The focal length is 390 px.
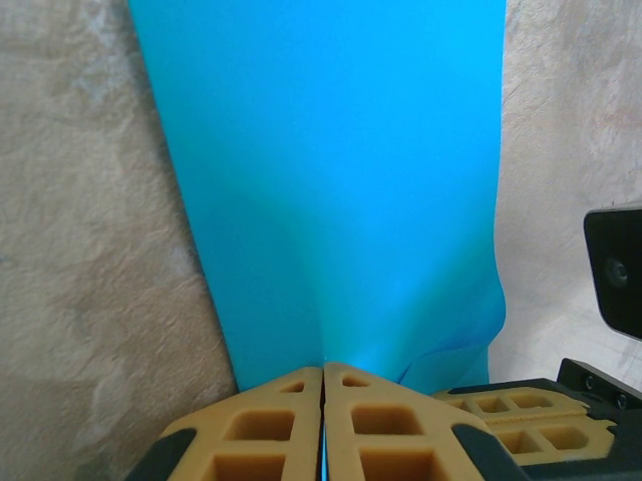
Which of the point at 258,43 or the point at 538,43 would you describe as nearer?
the point at 258,43

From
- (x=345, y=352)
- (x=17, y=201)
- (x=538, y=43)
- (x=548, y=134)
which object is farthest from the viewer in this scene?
(x=548, y=134)

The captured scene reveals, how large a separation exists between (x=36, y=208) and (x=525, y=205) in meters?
0.15

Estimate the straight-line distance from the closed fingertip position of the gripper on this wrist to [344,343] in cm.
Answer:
1.1

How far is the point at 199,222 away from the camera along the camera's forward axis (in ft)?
0.21

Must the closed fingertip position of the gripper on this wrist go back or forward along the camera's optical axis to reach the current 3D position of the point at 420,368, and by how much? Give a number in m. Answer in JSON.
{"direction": "forward", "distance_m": 0.029}

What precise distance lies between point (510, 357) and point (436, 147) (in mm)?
116

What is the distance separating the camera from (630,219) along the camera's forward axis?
0.373ft

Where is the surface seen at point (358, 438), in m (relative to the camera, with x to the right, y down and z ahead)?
(0.006, 0.031, 0.060)

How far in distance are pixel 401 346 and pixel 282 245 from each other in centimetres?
5.6

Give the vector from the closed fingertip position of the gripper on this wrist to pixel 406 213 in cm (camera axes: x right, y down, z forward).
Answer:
(2.2, -4.0, 0.5)

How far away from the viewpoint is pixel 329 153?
79 mm

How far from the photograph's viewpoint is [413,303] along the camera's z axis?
0.364 ft

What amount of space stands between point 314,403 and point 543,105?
124 mm

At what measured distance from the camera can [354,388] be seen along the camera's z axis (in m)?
0.08

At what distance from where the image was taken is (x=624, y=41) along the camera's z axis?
163mm

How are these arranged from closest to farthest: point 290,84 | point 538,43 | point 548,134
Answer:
point 290,84 < point 538,43 < point 548,134

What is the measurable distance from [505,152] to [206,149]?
10.0 centimetres

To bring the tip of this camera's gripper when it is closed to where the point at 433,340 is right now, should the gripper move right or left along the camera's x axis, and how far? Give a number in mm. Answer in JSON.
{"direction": "right", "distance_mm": 36}

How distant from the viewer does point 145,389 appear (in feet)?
0.22

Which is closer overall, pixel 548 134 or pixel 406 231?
pixel 406 231

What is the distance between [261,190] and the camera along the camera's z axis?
71 millimetres

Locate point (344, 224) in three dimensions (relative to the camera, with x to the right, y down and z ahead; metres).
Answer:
(0.006, -0.003, 0.086)

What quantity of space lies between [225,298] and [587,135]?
170 millimetres

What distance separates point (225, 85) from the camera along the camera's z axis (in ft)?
0.20

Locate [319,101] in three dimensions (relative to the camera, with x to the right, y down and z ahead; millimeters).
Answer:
(0, -26, 74)
